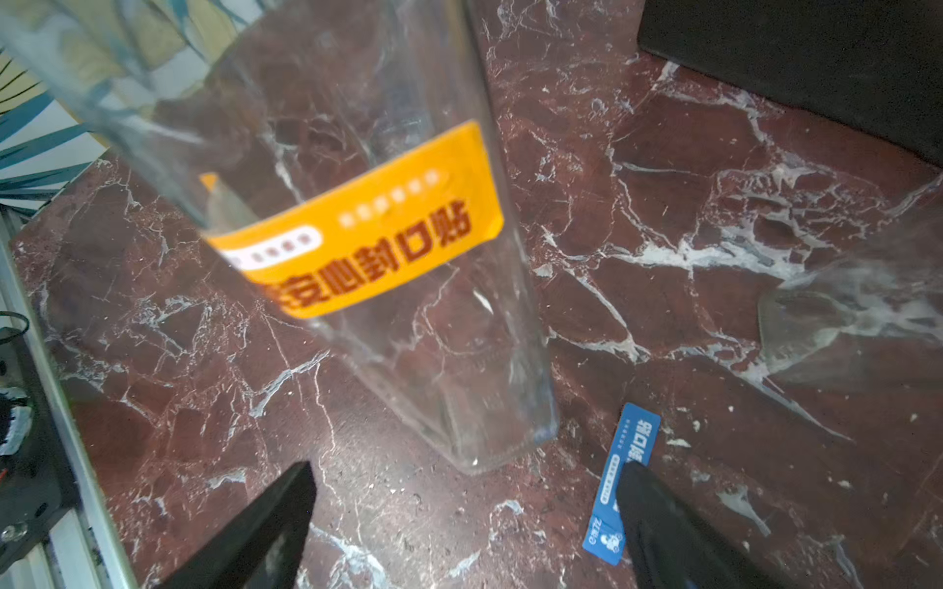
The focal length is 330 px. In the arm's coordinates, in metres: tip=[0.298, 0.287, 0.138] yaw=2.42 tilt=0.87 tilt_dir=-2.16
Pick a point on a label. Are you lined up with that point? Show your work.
Label: pixel (636, 432)
Where the gripper would land if it went straight down: (495, 457)
Gap right in the picture: about 0.085 m
Gap up in the picture: about 0.014 m
Picture right, in the arm's axes = (cos(yaw), sin(yaw)) = (cos(2.42), sin(2.42)) = (-0.751, 0.661)
Picture up, in the arm's axes = (-sin(yaw), cos(yaw)) = (-0.661, -0.751)
Move = gap right * picture right + gap up * picture up = 0.085 * (-0.751, 0.661) + 0.014 * (-0.661, -0.751) = (-0.073, 0.046) m
Goal = tip + move = (0.298, 0.287) + (-0.073, 0.046) = (0.225, 0.333) m
Distance to move = sqrt((-0.073)^2 + 0.046^2) = 0.086 m
Lined up (within 0.02 m)? 0.086 >= 0.02, so no
